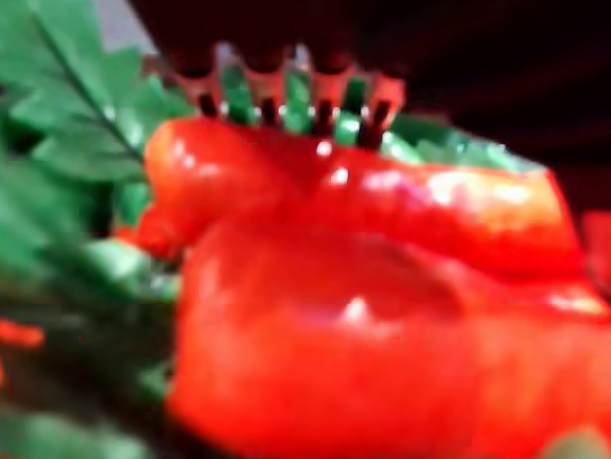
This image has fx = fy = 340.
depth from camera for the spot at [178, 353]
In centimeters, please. It's 7.5 cm away.
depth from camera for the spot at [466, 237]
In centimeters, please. It's 8.9 cm away.
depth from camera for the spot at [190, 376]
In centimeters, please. It's 7.1 cm away.
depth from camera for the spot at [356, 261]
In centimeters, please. It's 7.2 cm away.
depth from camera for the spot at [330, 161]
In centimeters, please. It's 8.8 cm away.
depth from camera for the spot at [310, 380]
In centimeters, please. It's 6.1 cm away.
